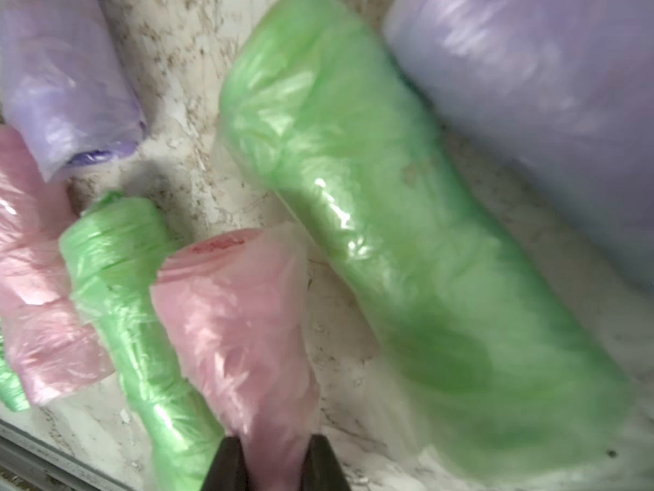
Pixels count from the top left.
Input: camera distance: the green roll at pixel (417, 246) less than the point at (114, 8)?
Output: yes
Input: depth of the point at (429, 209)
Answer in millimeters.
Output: 79 millimeters.
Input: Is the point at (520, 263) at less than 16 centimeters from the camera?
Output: yes
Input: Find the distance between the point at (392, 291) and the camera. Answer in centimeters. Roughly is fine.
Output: The depth is 8 centimeters.
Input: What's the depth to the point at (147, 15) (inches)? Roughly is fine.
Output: Roughly 4 inches.
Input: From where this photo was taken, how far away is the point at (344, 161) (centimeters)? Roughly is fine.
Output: It's 8 centimeters away.
